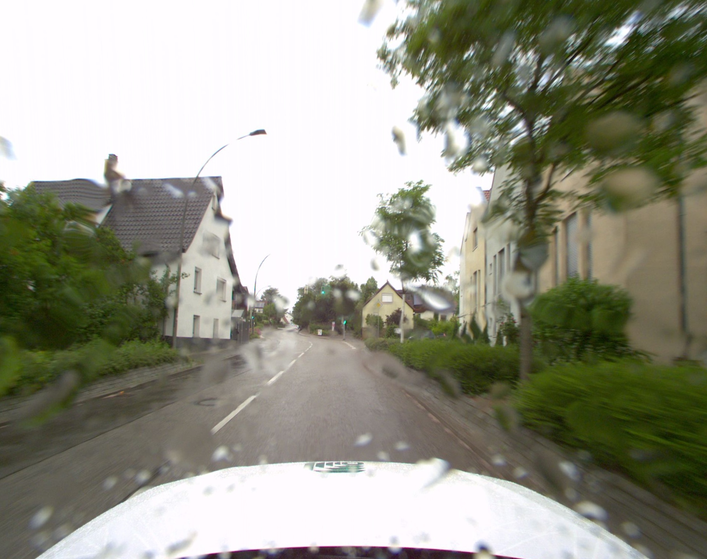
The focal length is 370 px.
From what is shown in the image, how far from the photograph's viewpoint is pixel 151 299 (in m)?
14.6

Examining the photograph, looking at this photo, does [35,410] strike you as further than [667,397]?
Yes

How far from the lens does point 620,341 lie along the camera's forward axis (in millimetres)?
9178

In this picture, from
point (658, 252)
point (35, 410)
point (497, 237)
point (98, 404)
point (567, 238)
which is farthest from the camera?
point (497, 237)

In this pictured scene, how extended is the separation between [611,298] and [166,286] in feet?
51.6

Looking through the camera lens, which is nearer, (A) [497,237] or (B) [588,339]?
(B) [588,339]

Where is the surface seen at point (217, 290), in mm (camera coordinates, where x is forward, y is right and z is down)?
(20945, -7926, 696)

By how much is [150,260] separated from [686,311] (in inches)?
729

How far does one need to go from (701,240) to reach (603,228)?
202 cm

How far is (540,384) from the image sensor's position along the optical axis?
12.2 ft

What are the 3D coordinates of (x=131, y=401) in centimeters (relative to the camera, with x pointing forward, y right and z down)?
(907, -590, 318)

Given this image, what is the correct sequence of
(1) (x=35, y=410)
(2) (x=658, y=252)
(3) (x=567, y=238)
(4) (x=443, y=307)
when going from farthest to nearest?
(4) (x=443, y=307), (3) (x=567, y=238), (2) (x=658, y=252), (1) (x=35, y=410)

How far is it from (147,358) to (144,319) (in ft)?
15.6

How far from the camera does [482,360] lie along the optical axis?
6.62 metres

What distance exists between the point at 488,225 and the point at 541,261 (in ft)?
27.9

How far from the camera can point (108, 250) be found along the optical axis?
14626 millimetres

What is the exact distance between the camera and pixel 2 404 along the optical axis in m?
5.49

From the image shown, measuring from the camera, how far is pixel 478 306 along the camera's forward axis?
23.0m

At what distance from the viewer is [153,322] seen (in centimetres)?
1452

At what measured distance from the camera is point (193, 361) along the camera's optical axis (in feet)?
42.4

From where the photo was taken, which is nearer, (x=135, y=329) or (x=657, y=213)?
(x=657, y=213)

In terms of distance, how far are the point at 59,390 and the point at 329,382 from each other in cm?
586

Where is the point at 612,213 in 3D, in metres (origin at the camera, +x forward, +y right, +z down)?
(10.67, 6.86, -1.66)
